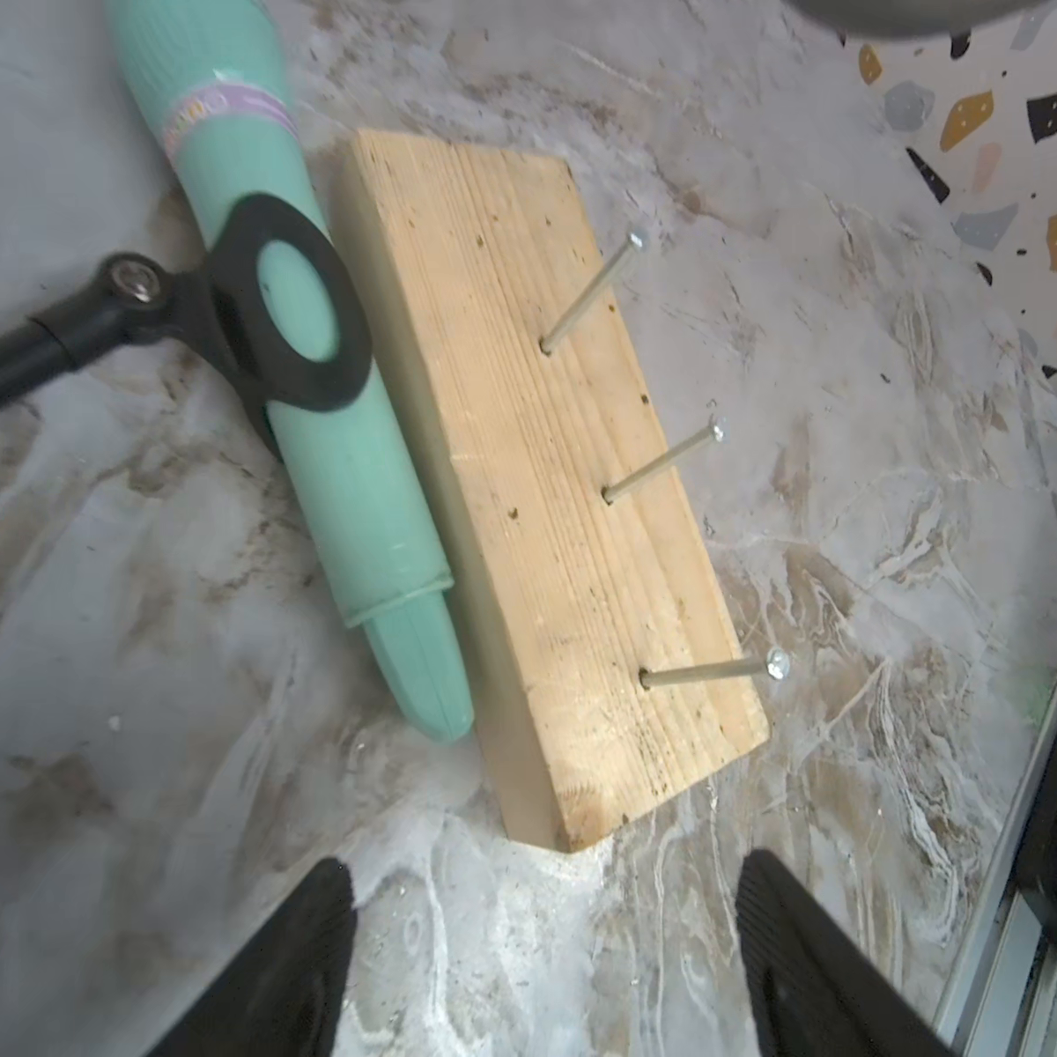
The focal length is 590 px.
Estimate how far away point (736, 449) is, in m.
0.272
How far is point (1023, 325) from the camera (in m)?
0.500
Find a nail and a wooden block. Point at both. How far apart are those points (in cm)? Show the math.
Nail: at (568, 321), depth ≈ 18.3 cm
Wooden block: at (586, 596), depth ≈ 17.1 cm
Offset in the image plane ≈ 7.9 cm
Depth offset = 18.3 − 17.1 = 1.2 cm
Total distance = √(offset in the image plane² + depth offset²) = √(7.9² + 1.2²) = 8.0 cm
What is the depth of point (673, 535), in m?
0.191
